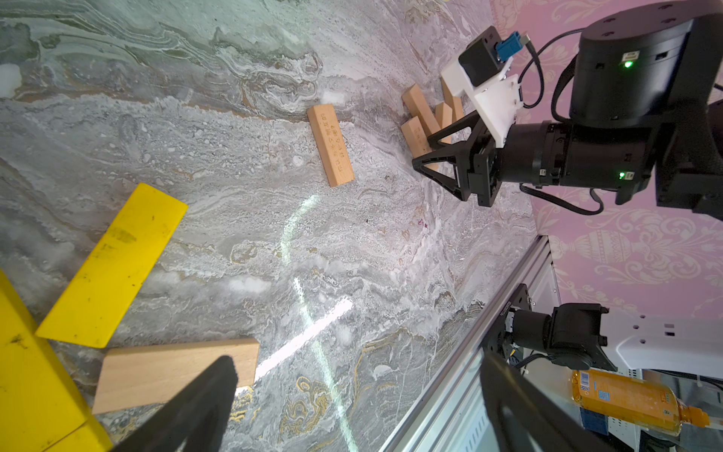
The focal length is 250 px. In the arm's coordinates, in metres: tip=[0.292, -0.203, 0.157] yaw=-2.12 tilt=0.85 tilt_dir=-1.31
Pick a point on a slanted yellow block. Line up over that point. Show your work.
Slanted yellow block: pixel (86, 314)
Going straight down, the gripper lands at: (248, 303)
Gap right in the picture ~ -0.091 m
Gap up in the picture ~ 0.007 m, ignoring height (the point only appears below the landing spot because of the viewpoint)
Picture right, in the arm's axes = (cos(yaw), sin(yaw)) = (cos(-2.12), sin(-2.12)) = (-0.522, -0.853)
Picture up, in the arm's axes = (-sin(yaw), cos(yaw)) = (0.853, -0.522)
Move = gap right * picture right + gap up * picture up = -0.091 * (-0.522, -0.853) + 0.007 * (0.853, -0.522) = (0.053, 0.074) m
Target = tip + move = (0.292, -0.203) + (0.053, 0.074) = (0.345, -0.129) m
Length of the move = sqrt(0.053**2 + 0.074**2) = 0.091 m
Lined up before the move (within 0.02 m)? 0.091 >= 0.02, so no
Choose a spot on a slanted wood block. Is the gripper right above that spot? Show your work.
Slanted wood block: pixel (412, 96)
Going straight down, the gripper lands at: (248, 303)
Gap right in the picture ~ 0.194 m
Gap up in the picture ~ 0.231 m
Picture right, in the arm's axes = (cos(yaw), sin(yaw)) = (cos(-2.12), sin(-2.12)) = (-0.522, -0.853)
Picture up, in the arm's axes = (-sin(yaw), cos(yaw)) = (0.853, -0.522)
Move = gap right * picture right + gap up * picture up = 0.194 * (-0.522, -0.853) + 0.231 * (0.853, -0.522) = (0.096, -0.286) m
Target = tip + move = (0.292, -0.203) + (0.096, -0.286) = (0.388, -0.489) m
Length of the move = sqrt(0.096**2 + (-0.286)**2) = 0.302 m
Lined up (within 0.02 m)? 0.302 >= 0.02, so no
